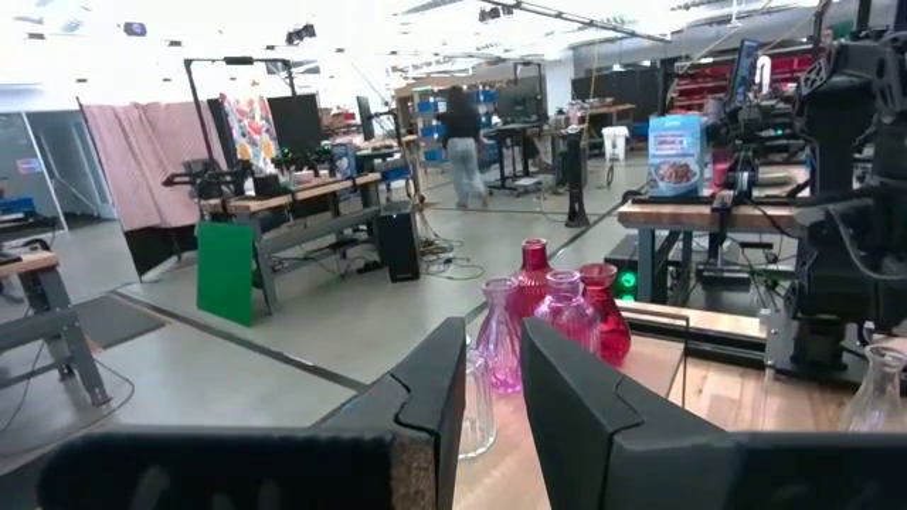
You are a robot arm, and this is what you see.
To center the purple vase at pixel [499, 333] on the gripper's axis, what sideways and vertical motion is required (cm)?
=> 3.0 to the right, then 16.1 down
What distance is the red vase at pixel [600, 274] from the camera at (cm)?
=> 46.8
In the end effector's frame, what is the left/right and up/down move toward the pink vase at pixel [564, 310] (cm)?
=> 8.3 to the right, then 12.3 down
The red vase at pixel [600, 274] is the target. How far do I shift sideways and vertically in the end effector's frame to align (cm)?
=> 13.5 to the right, then 11.9 down
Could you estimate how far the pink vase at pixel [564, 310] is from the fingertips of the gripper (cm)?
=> 30.3
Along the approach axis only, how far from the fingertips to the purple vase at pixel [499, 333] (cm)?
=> 29.1
